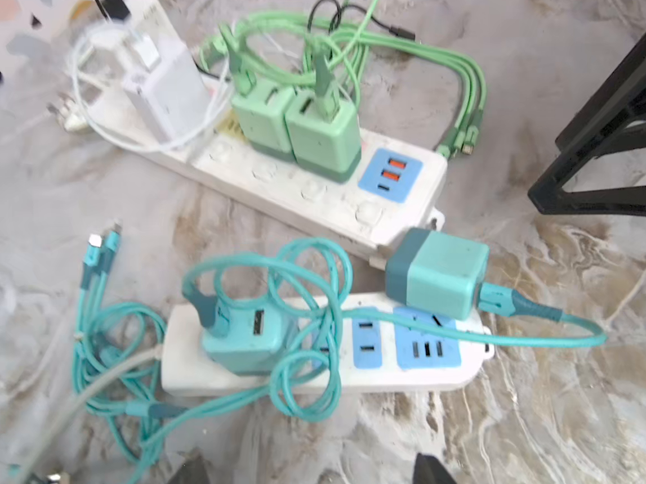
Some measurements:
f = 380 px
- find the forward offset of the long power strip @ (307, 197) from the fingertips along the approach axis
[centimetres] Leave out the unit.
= 18.3
